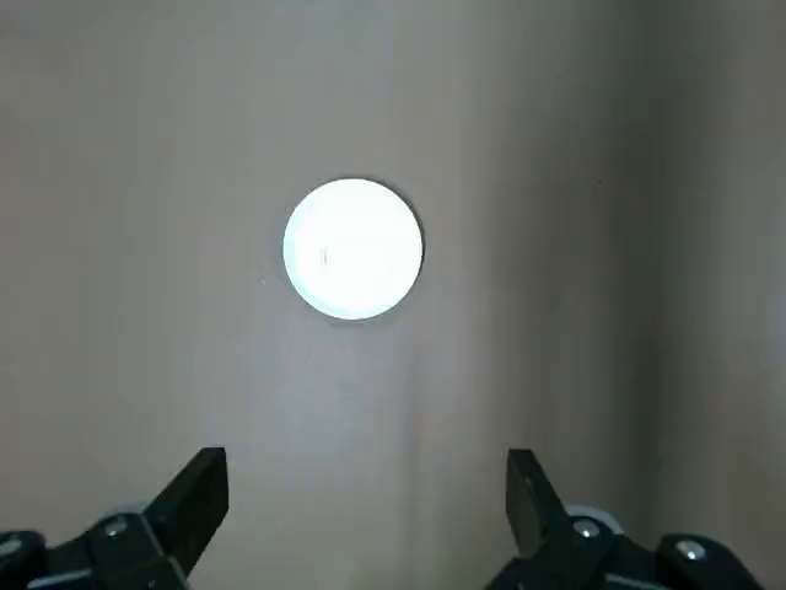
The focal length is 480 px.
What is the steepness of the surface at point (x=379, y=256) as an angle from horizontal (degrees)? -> 0 deg
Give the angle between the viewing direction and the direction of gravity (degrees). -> 5 deg
